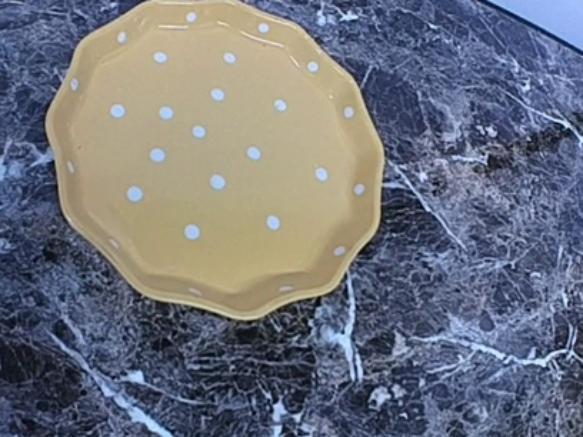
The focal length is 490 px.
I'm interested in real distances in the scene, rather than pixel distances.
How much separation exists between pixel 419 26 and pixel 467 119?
0.311 ft

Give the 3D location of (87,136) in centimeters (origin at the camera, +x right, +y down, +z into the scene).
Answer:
(-10.6, -4.4, 23.9)

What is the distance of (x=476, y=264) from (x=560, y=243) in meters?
0.126

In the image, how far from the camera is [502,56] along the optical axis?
45.5cm

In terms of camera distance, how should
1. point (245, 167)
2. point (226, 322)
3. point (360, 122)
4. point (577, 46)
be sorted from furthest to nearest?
point (577, 46) → point (360, 122) → point (245, 167) → point (226, 322)

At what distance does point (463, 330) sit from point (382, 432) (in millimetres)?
97

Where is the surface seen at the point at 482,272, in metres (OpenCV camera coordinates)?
(0.143, 0.039, 0.347)

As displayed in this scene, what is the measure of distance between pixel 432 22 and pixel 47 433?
432mm

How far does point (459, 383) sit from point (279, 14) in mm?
289

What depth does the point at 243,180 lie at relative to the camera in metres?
0.271

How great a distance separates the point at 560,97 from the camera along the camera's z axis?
491 mm

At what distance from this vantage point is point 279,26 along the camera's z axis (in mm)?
303

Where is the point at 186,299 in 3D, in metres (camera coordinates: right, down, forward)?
(-0.049, 0.037, 0.223)

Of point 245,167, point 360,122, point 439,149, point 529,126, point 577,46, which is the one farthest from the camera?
point 577,46

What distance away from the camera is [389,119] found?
1.151ft

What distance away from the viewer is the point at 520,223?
15.20 inches

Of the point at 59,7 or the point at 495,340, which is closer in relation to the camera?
the point at 59,7

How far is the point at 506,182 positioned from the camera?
0.392 metres

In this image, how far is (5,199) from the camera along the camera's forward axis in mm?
222

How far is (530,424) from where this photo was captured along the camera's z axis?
0.326 meters

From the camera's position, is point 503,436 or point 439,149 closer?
point 503,436

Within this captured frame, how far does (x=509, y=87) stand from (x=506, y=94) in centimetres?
1.4

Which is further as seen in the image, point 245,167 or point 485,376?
point 485,376
